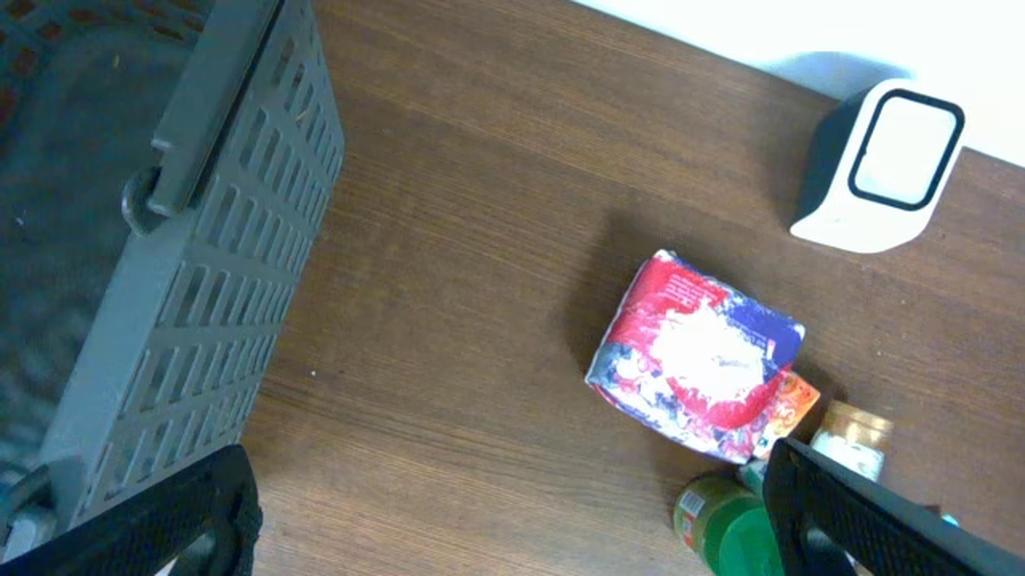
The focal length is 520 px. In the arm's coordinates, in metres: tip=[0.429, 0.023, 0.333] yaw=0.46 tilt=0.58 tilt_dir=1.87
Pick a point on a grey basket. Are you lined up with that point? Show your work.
Grey basket: at (172, 127)
Going straight down, the gripper lands at: (471, 375)
Error right in the image ~ -0.110 m
Error up in the image ~ 0.098 m
Image right, in the arm's axes = (cos(yaw), sin(yaw)) = (cos(0.46), sin(0.46)) = (0.896, 0.444)
Image up, in the arm's axes = (-sin(yaw), cos(yaw)) = (-0.444, 0.896)
Move = error right * image right + error up * image up = -0.110 * (0.896, 0.444) + 0.098 * (-0.444, 0.896) = (-0.142, 0.039) m
New position = tip + move = (0.429, 0.023) + (-0.142, 0.039) = (0.287, 0.062) m
Length of the move = sqrt((-0.142)**2 + 0.039**2) = 0.147 m
Lined up (within 0.02 m)? 0.147 >= 0.02, so no
